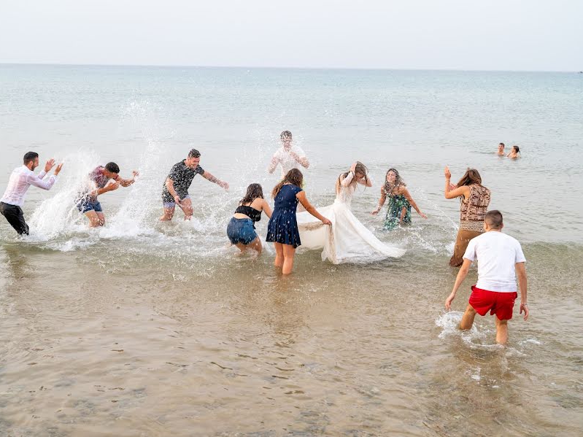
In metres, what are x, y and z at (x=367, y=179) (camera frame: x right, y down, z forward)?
(1.23, -0.64, 8.58)

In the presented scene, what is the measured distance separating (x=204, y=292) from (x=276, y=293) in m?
1.00

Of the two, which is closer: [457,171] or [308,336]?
[308,336]

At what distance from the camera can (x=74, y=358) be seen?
5.30 metres

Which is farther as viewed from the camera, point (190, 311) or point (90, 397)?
point (190, 311)

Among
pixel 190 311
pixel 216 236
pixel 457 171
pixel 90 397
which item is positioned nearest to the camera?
pixel 90 397

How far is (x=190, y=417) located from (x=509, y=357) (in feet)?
11.1

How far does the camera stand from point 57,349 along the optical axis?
548 cm

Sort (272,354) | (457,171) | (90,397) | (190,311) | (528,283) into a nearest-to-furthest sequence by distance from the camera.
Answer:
(90,397)
(272,354)
(190,311)
(528,283)
(457,171)

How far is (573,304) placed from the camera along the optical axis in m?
7.22

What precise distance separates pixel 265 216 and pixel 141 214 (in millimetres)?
2727

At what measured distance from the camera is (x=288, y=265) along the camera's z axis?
805 centimetres

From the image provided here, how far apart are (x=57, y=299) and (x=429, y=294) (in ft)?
16.8

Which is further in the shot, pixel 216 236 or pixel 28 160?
pixel 216 236

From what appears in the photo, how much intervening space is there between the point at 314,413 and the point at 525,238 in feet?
24.8

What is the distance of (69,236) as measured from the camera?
969cm

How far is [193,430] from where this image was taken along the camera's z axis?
427cm

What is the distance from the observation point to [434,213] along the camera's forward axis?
1243cm

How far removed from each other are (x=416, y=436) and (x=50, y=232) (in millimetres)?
7926

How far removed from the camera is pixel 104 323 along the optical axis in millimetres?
6188

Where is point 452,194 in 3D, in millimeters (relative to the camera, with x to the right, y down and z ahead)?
(2420, -363, 8010)

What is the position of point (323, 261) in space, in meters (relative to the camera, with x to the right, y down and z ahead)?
(0.53, 0.72, 8.81)

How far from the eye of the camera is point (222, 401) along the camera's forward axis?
15.3ft
